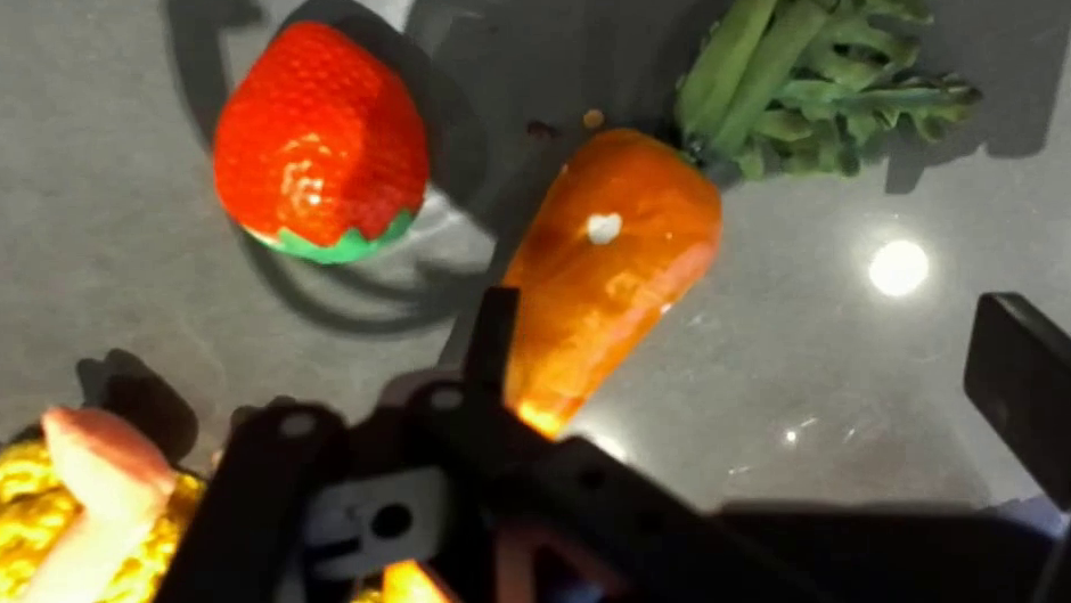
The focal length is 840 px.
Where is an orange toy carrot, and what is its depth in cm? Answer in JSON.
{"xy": [620, 245], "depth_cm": 17.9}
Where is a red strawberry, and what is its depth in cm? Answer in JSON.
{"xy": [323, 131], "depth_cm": 16.7}
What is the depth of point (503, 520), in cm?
9.3
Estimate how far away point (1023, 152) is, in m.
0.221
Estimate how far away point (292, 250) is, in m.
0.177
